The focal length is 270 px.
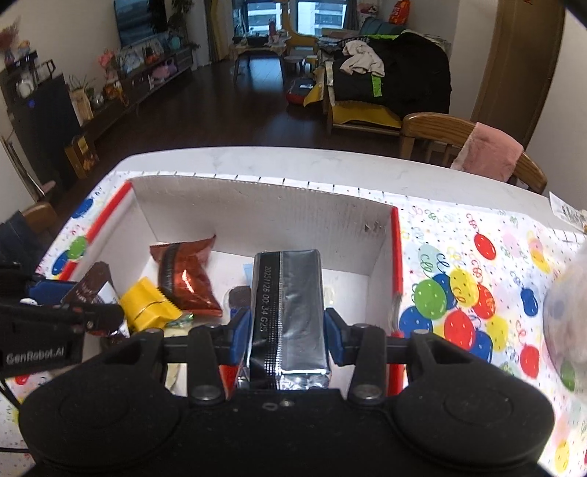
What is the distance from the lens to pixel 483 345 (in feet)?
0.784

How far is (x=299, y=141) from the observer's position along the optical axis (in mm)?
1853

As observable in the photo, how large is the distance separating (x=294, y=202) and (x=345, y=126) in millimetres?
1770

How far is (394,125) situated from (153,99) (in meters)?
2.789

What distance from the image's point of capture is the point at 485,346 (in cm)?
23.8

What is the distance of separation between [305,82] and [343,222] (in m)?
2.787

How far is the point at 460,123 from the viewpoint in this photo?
54.7 centimetres

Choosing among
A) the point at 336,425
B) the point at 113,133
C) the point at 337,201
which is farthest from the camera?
the point at 113,133

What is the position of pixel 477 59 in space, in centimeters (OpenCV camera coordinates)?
(131.7, -132.1, 119.6)

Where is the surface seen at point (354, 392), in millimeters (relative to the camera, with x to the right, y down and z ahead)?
(16, 34, 58)

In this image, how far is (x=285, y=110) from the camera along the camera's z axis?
222.3 centimetres

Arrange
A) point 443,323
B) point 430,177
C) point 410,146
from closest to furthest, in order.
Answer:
point 443,323
point 430,177
point 410,146

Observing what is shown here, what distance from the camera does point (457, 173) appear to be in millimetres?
435

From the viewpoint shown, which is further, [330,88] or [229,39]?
[229,39]

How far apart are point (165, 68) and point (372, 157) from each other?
3608 millimetres

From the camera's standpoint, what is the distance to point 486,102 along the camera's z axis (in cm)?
143.0

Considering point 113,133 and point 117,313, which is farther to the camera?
point 113,133

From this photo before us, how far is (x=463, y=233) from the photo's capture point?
341mm

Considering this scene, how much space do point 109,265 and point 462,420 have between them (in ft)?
1.010

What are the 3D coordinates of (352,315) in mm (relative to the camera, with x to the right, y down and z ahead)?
(67, 69, 275)

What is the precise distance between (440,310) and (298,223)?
0.619ft

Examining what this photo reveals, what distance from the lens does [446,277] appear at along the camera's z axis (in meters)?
0.299

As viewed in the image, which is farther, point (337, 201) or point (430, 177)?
point (430, 177)
